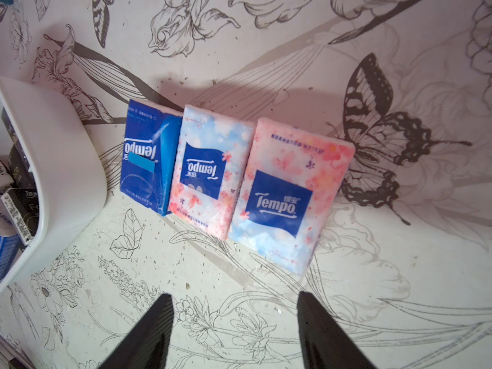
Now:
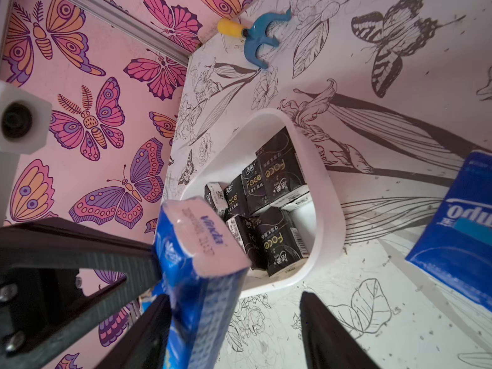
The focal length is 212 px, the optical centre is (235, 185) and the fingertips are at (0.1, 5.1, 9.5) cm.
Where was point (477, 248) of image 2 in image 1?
[139, 171]
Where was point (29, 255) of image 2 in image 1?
out of view
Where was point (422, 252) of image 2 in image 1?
[122, 182]
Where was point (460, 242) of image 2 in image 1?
[133, 170]
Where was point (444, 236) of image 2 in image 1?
[126, 168]
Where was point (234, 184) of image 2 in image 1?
[12, 155]
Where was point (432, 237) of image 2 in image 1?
[123, 170]
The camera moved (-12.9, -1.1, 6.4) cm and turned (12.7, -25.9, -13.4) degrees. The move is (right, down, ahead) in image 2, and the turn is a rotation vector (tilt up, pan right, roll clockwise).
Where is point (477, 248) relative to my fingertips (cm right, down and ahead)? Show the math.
In image 1: (139, 171)
Lens distortion: small
With the camera's turn undone = (139, 171) rotated by (-12.7, 25.9, 13.4) degrees = (240, 208)
Parallax in x = 240 - 477 = -237 px
Pixels from centre = 240 - 235 = 5 px
Depth = (focal length * move right - pixels from centre * move ahead) / parallax = (212 * (-12.9) - 5 * 6.4) / (-237) = (-2734.8 - 32) / (-237) = -2766.8 / (-237) = 11.7 cm
Right of the camera ~ 13.4 cm
Down from the camera ~ 3.2 cm
Offset = (right, down, depth) - fingertips = (13.4, 3.2, 11.7) - (0.1, 5.1, 9.5) = (13.3, -1.9, 2.2) cm
Between the fingers? no
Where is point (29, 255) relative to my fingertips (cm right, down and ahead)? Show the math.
In image 1: out of view, so can't triangulate
Estimated depth ~ 8.7 cm
Right of the camera ~ -8.4 cm
Down from the camera ~ 2.7 cm
Offset = (right, down, depth) - fingertips = (-8.4, 2.7, 8.7) - (0.1, 5.1, 9.5) = (-8.5, -2.4, -0.8) cm
Between the fingers? no
